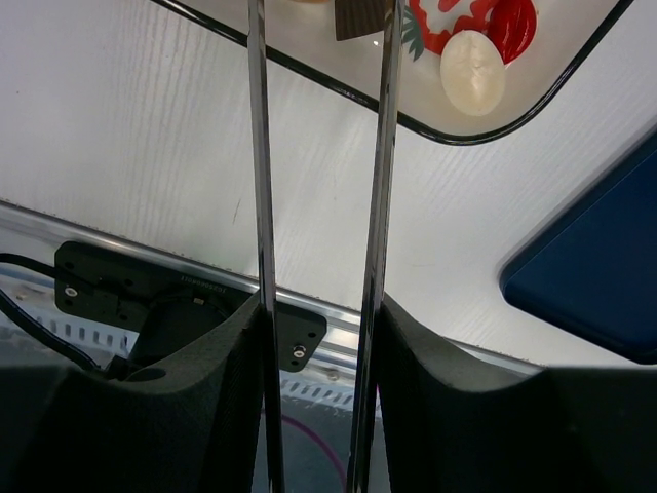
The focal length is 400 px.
(1) Compare the depth of pixel (x=334, y=316) and the strawberry-print tray at (x=575, y=63); which is closer to the camera? Format: JSON
Solution: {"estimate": "strawberry-print tray at (x=575, y=63)"}
(2) How much farther from the viewer is pixel (x=419, y=230) than the pale oval chocolate at (x=472, y=71)? (in cm) Roughly is fine. Format: JSON
Solution: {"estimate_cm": 8}
(3) Is it pixel (x=502, y=184) or the small dark brown chocolate at (x=359, y=15) that's farther from the camera? Format: JSON
Solution: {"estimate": "pixel (x=502, y=184)"}
(4) Is distance camera to pixel (x=101, y=142) smaller than 10 cm? Format: JSON
Solution: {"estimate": false}
